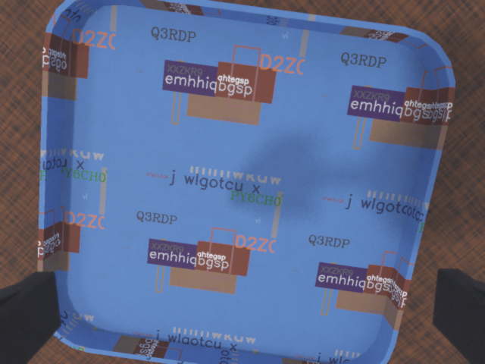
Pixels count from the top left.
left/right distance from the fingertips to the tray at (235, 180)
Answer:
left: 0.2 inches
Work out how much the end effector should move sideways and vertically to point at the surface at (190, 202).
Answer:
left: 1.3 inches; up: 0.1 inches
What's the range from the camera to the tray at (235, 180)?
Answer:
7.4 inches
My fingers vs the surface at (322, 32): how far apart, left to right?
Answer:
right: 1.6 inches
